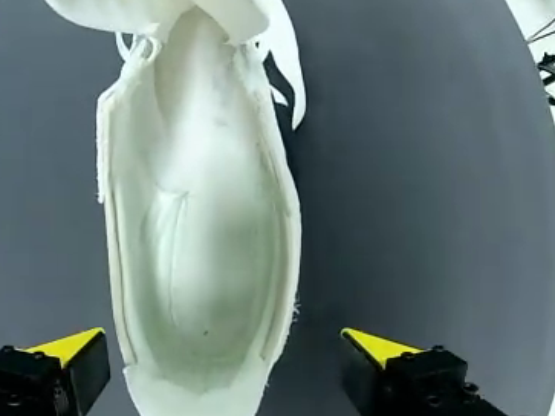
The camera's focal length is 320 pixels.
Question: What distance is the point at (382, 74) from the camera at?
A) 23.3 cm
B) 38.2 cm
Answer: A)

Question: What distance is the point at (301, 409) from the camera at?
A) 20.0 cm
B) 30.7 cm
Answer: A)

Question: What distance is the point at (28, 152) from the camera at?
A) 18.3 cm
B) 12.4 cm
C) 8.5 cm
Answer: A)

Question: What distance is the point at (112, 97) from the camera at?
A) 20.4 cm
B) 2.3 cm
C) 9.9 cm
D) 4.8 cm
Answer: C)

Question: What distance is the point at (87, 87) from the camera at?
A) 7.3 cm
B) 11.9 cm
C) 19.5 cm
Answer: C)

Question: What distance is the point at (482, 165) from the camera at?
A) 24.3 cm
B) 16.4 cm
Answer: A)

